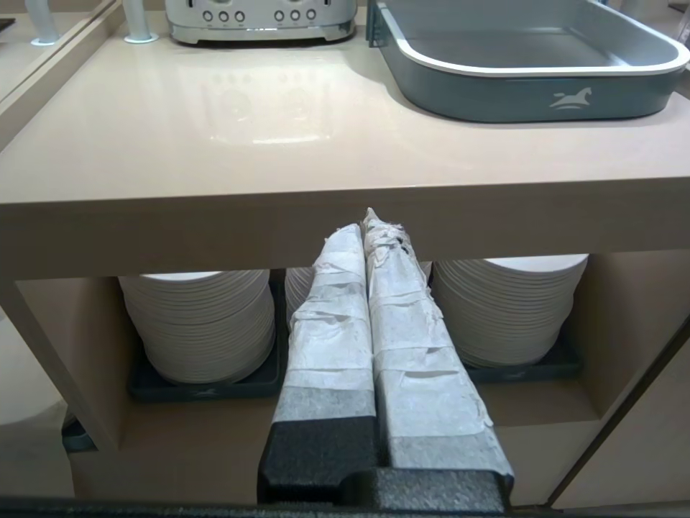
Is the surface at (x=242, y=473) less than 10 in from the camera?
A) No B) Yes
A
Is the surface at (x=87, y=27) less than 20 in from the camera?
A) No B) Yes
A
Is the surface at (x=562, y=435) less than 20 in from the camera?
A) No B) Yes
A
Is the surface at (x=22, y=26) less than 20 in from the camera?
A) No B) Yes
A
Is the surface at (x=244, y=367) less than 17 in from the camera?
A) Yes B) No
B
